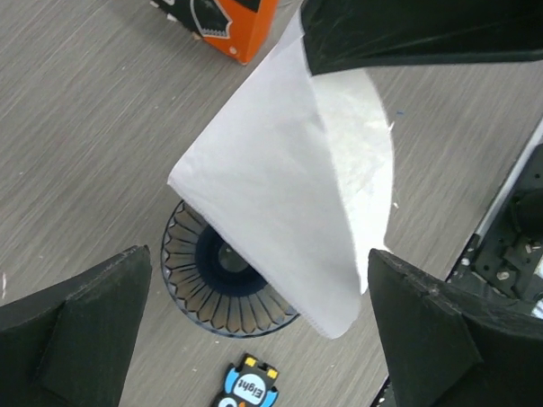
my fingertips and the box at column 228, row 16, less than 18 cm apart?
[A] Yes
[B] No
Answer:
[B] No
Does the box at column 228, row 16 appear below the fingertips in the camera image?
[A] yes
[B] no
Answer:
[B] no
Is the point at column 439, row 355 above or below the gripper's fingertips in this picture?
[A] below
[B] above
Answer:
[A] below
